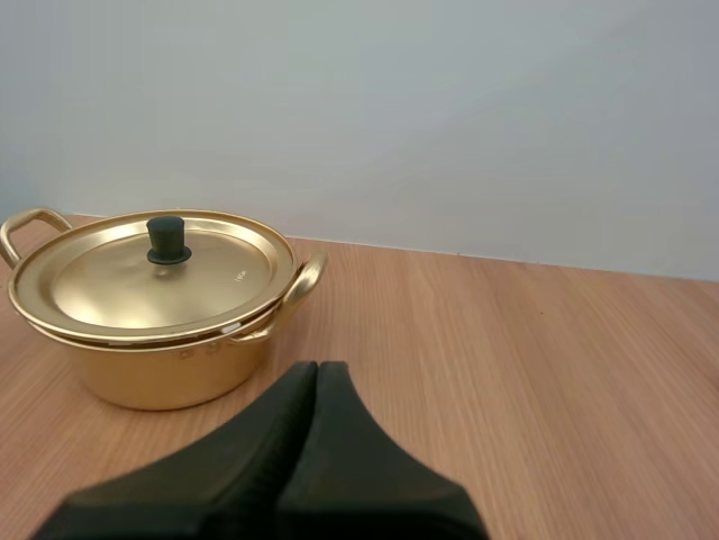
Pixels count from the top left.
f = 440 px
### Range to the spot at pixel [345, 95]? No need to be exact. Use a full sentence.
In camera coordinates, the spot at pixel [345, 95] has a depth of 42 centimetres.

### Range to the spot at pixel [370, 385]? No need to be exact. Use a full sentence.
In camera coordinates, the spot at pixel [370, 385] has a depth of 32 centimetres.

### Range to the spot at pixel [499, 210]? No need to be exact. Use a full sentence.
In camera coordinates, the spot at pixel [499, 210] has a depth of 48 centimetres.

